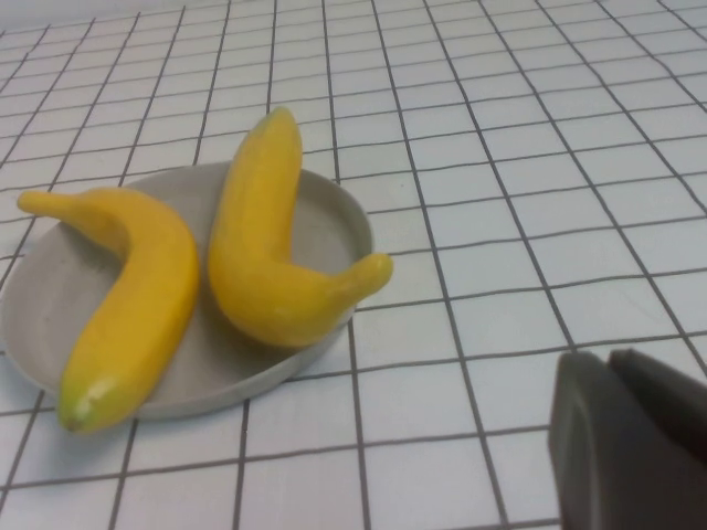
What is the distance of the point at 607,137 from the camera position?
0.44 meters

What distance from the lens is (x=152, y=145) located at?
0.50 m

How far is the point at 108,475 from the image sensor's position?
276 mm

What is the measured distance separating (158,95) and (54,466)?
0.37m

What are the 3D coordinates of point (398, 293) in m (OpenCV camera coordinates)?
(0.024, 0.007, 0.343)

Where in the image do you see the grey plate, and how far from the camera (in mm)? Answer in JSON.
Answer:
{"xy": [333, 226], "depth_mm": 389}

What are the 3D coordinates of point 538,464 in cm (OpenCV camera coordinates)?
(7.1, 7.1, 25.7)

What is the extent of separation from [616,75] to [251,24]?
14.08 inches

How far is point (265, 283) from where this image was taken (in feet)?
0.93

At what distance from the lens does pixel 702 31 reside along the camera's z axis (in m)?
0.55

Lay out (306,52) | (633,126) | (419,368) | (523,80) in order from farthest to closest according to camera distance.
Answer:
(306,52), (523,80), (633,126), (419,368)

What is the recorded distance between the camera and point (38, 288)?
0.36 metres

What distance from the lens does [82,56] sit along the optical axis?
65.0 cm

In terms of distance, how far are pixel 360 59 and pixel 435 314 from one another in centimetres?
33.0

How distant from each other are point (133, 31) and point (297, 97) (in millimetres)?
262

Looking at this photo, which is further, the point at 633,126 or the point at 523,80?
the point at 523,80

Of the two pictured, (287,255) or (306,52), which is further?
(306,52)

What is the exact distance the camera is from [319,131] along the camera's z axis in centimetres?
48.8

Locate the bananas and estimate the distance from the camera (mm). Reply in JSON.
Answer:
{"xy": [134, 299], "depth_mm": 285}
